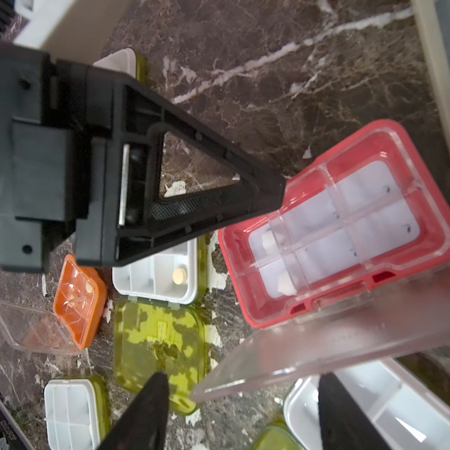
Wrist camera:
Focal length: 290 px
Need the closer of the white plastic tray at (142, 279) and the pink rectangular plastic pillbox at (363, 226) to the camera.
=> The pink rectangular plastic pillbox, it seems.
